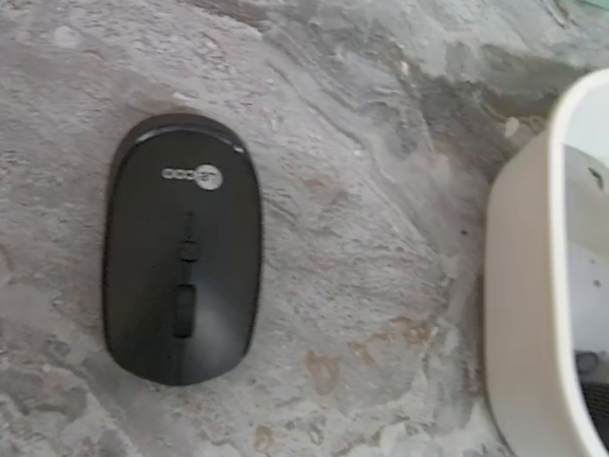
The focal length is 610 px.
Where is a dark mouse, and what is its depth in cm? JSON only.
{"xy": [182, 249], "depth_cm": 20.9}
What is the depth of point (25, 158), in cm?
23.3
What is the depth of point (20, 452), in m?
0.202
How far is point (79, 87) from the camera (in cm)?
24.9
